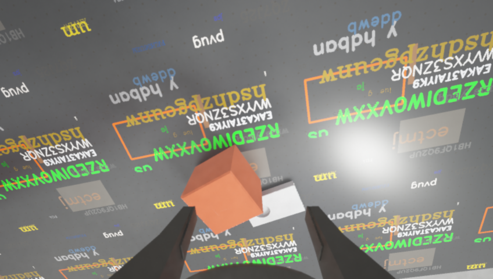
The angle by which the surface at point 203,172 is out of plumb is 0°.
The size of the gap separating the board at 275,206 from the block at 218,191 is 0.4 in.
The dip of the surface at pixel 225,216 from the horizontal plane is 0°.
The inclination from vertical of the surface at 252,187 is 0°.
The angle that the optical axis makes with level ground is 66°.
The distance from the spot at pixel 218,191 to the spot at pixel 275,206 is 3.6 in.
